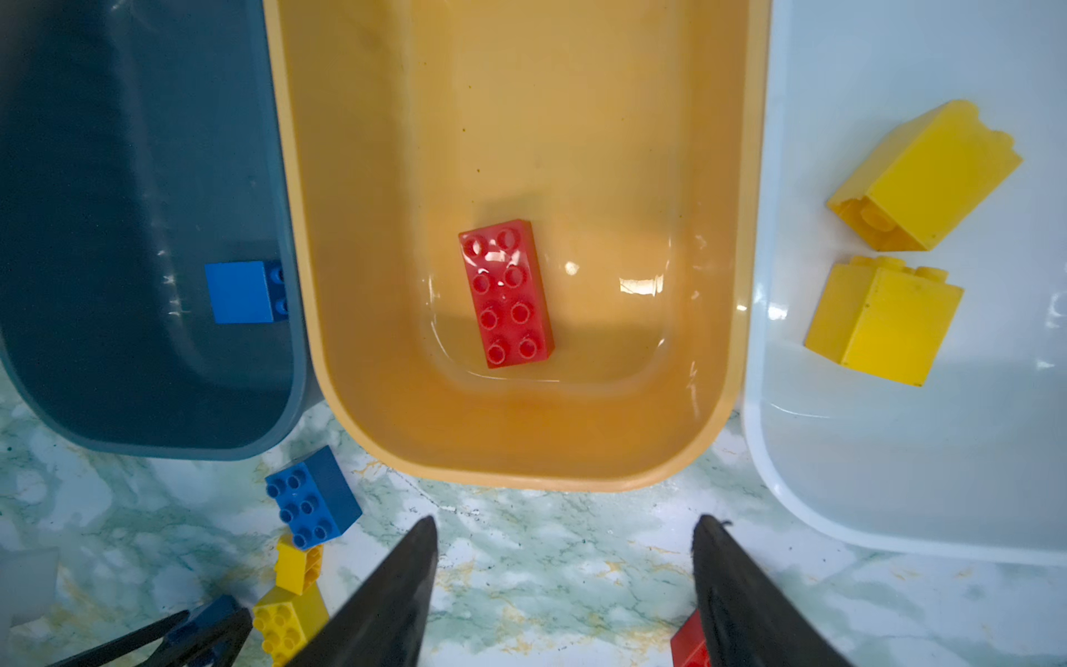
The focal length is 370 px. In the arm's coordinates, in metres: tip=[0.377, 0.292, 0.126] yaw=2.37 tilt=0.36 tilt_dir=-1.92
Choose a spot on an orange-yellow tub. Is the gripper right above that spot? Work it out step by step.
Orange-yellow tub: at (520, 462)
Spot straight below the gripper: (584, 404)
Offset right in the image ≈ -0.023 m
Offset up in the image ≈ -0.010 m
Image right, in the arm's axes = (cos(yaw), sin(yaw)) = (cos(2.37), sin(2.37)) = (-0.717, 0.697)
Image up, in the arm's axes = (-sin(yaw), cos(yaw)) = (-0.697, -0.717)
Move = offset right × image right + offset up × image up = -0.023 × (-0.717, 0.697) + (-0.010) × (-0.697, -0.717) = (0.023, -0.009) m
New position = tip + move = (0.377, 0.292) + (0.023, -0.009) = (0.400, 0.283) m
Length of the move = √(0.023² + (-0.009)²) = 0.025 m
Lined up (within 0.02 m)? 0.025 ≥ 0.02, so no
